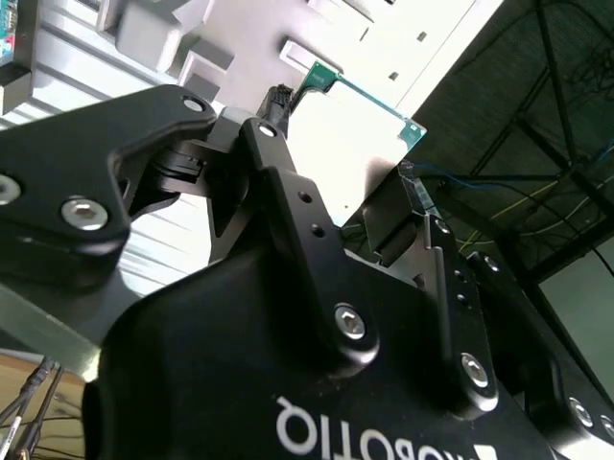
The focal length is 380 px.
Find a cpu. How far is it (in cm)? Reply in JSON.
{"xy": [356, 120], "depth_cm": 14.2}
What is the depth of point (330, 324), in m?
0.07
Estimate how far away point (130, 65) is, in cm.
34.3
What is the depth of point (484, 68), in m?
1.07
